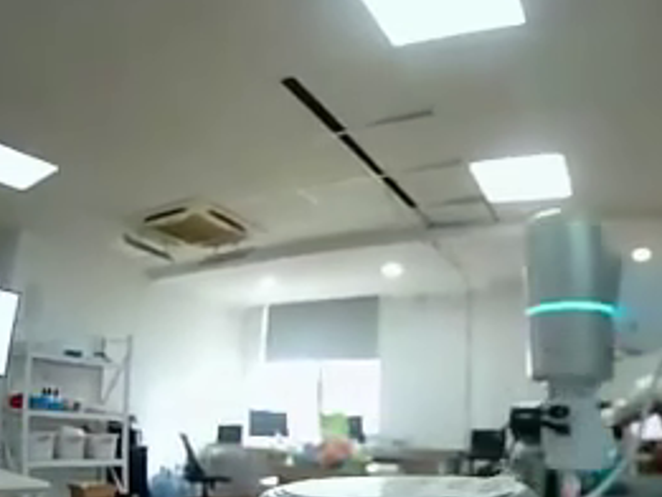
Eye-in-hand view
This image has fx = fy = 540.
1. Please compute the straight-line distance between pixel (244, 219) and pixel (166, 143). (in m) Just the number.
1.3
2. Pixel (630, 239) vs pixel (166, 143): is the first one nearer the camera? Yes or no?
No
3. How far does the camera sit from pixel (244, 219)? (in m) Just the number.
4.4
